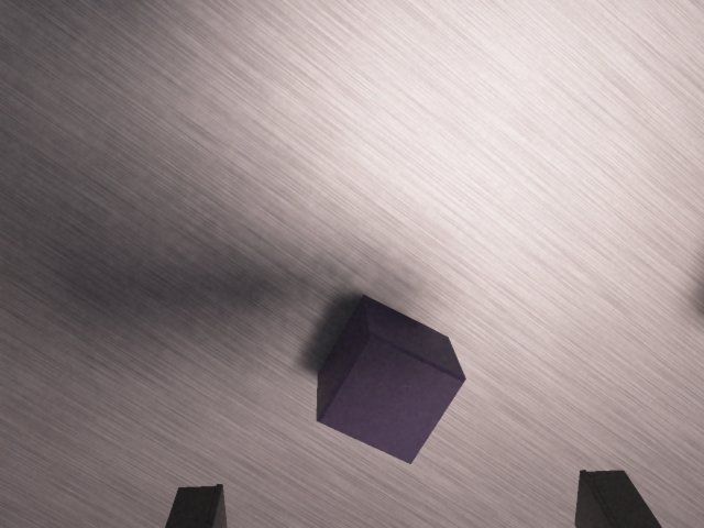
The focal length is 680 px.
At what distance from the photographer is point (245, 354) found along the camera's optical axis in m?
0.212

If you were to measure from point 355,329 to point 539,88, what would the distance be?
8.6cm

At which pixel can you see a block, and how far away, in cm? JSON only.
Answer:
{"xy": [387, 381], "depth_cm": 18.3}

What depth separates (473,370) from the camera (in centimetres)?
21.7

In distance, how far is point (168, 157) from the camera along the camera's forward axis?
0.193 m

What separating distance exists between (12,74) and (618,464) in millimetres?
223

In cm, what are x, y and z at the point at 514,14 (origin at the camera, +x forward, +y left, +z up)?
(18.5, -4.4, 6.8)

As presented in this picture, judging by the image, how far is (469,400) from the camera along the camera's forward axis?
22.0cm

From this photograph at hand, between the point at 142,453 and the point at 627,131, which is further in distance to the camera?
the point at 142,453

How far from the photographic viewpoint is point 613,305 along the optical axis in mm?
212

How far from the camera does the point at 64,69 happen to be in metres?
0.185

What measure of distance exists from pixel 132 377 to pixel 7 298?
44 mm

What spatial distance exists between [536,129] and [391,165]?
4.3 centimetres

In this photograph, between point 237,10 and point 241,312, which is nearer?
point 237,10

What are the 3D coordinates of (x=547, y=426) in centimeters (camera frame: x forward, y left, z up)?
(22.4, -6.4, -5.4)

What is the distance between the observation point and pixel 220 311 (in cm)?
20.8

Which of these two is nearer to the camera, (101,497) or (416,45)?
(416,45)

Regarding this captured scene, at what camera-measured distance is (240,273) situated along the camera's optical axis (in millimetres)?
204
